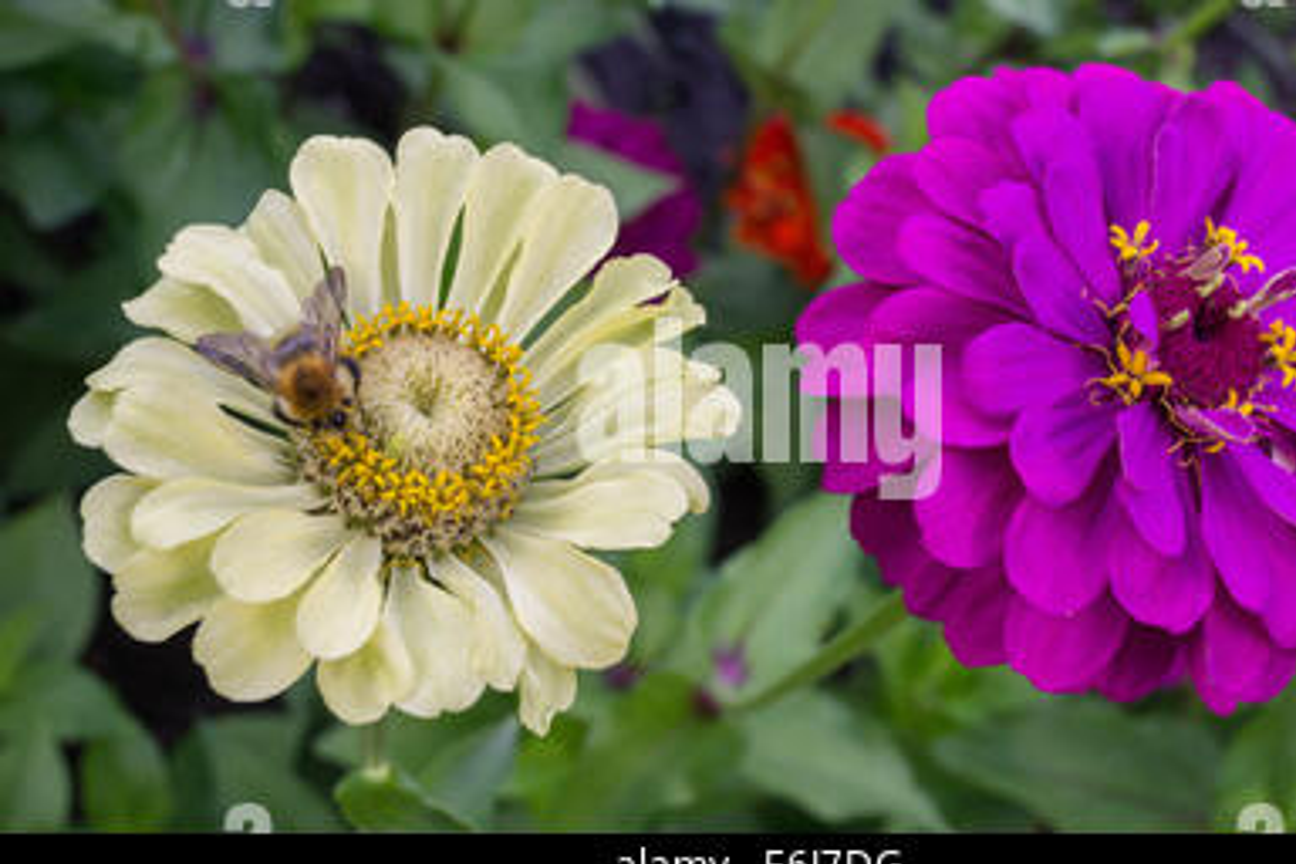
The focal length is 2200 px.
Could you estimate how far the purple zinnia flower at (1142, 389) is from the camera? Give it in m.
About 0.246 meters
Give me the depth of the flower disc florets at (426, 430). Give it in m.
About 0.240 meters
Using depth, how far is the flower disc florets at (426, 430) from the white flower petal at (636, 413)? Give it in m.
About 0.024 meters
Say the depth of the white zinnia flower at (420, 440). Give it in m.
About 0.240 meters
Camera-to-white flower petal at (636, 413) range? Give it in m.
About 0.234 meters
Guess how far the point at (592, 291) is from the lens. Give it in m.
About 0.242 meters
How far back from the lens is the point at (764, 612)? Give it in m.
About 0.333 meters
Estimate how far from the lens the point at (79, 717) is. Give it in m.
About 0.331 meters
